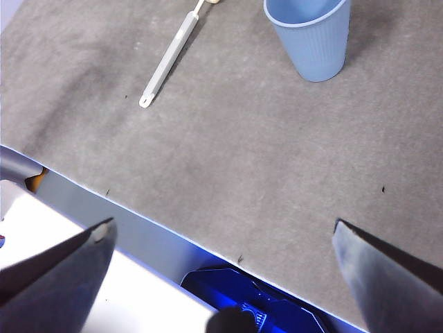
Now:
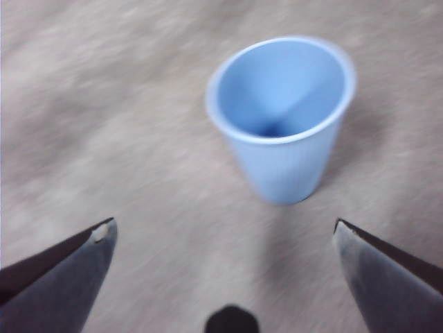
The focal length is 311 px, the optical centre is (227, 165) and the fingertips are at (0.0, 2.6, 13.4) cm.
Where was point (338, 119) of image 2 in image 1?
[348, 2]
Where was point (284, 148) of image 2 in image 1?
[313, 28]
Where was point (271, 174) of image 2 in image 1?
[308, 52]
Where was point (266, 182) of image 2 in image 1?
[305, 62]
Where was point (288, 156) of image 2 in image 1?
[317, 35]
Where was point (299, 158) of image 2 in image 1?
[324, 36]
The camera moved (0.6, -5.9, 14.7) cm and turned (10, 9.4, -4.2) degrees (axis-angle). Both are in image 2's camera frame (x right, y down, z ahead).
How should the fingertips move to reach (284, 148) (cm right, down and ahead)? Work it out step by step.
Match in image 1: (313, 28)
Lens distortion: small
Corrected for the turn = (313, 28) rotated by (-10, -9.4, 4.2) degrees = (264, 96)
Parallax in y = 96 - 148 = -52 px
Pixels from centre = 96 - 165 = -69 px
Depth = (focal length * move down - pixels from centre * move ahead) / parallax = (311 * (-5.9) - (-69) * 14.7) / (-52) = (-1834.9 - (-1014.3)) / (-52) = -820.6 / (-52) = 15.8 cm
Right of the camera = (x - centre x) * depth / focal length = (284 - 227) * 15.8 / 311 = 2.9 cm
Down from the camera = (y - centre y) * depth / focal length = (148 - 165) * 15.8 / 311 = -0.9 cm
From the fingertips = (right, down, depth) - fingertips = (2.9, -0.9, 15.8) - (0.0, 2.6, 13.4) = (2.9, -3.5, 2.4) cm
Between the fingers? no
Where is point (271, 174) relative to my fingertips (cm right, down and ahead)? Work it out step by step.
Match in image 1: (308, 52)
Lens distortion: small
Corrected for the turn = (308, 52) rotated by (-10, -9.4, 4.2) degrees = (258, 117)
Parallax in y = 117 - 174 = -57 px
Pixels from centre = 117 - 165 = -48 px
Depth = (focal length * move down - pixels from centre * move ahead) / parallax = (311 * (-5.9) - (-48) * 14.7) / (-57) = (-1834.9 - (-705.6)) / (-57) = -1129.3 / (-57) = 19.8 cm
Right of the camera = (x - centre x) * depth / focal length = (271 - 227) * 19.8 / 311 = 2.8 cm
Down from the camera = (y - centre y) * depth / focal length = (174 - 165) * 19.8 / 311 = 0.6 cm
From the fingertips = (right, down, depth) - fingertips = (2.8, 0.6, 19.8) - (0.0, 2.6, 13.4) = (2.8, -2.0, 6.4) cm
Between the fingers? no
